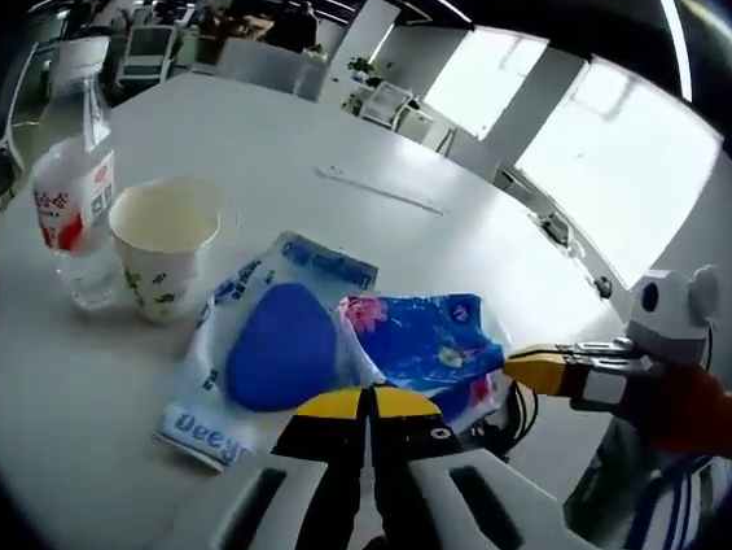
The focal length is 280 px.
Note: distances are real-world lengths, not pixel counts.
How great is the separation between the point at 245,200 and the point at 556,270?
0.962 meters

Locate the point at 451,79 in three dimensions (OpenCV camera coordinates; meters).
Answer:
(1.371, -3.117, 3.423)

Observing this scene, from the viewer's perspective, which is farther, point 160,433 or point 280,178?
point 280,178

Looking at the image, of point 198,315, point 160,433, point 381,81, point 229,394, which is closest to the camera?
point 160,433

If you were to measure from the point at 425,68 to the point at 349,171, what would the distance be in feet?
16.402

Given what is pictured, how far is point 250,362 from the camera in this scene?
163 mm

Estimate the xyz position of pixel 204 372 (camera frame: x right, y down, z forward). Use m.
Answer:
(-0.101, 0.062, 0.142)

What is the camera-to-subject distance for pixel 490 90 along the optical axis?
2828mm

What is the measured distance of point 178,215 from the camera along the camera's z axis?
0.454ft

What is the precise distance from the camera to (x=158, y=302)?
134 mm

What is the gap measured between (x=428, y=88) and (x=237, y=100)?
4.453 m

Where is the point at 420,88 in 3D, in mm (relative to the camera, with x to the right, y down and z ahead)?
(952, -3254, 3939)

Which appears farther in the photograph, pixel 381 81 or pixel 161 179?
pixel 381 81

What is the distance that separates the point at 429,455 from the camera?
64 millimetres

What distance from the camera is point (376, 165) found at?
57.7cm

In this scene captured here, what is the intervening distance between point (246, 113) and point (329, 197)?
1.120 ft

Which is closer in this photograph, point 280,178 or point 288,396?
point 288,396

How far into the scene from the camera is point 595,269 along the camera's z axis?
67.71 inches

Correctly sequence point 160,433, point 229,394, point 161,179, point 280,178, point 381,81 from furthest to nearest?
point 381,81 → point 280,178 → point 161,179 → point 229,394 → point 160,433

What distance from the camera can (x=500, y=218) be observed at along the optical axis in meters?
0.831

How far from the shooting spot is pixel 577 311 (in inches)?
24.61

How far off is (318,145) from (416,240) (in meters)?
0.293

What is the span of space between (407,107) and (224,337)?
3554 mm
